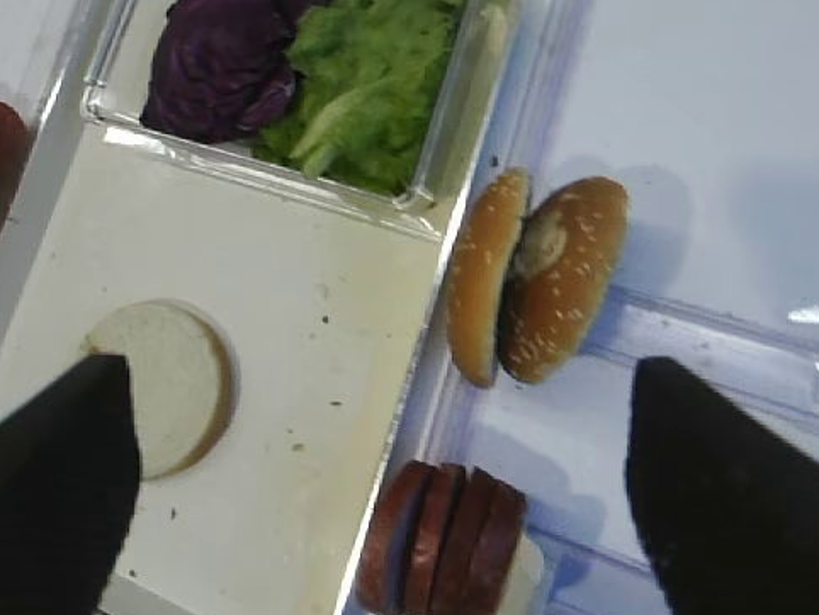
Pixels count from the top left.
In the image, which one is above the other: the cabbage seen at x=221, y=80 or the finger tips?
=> In the image, the cabbage seen at x=221, y=80 is above the finger tips.
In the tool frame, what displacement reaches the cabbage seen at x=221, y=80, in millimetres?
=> In the end effector's own frame, reaching the cabbage seen at x=221, y=80 takes a move of 82mm to the left, 32mm down and 326mm forward.
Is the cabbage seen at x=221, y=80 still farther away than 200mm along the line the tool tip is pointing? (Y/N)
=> Y
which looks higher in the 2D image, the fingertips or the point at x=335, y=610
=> The fingertips are higher in the 2D image.
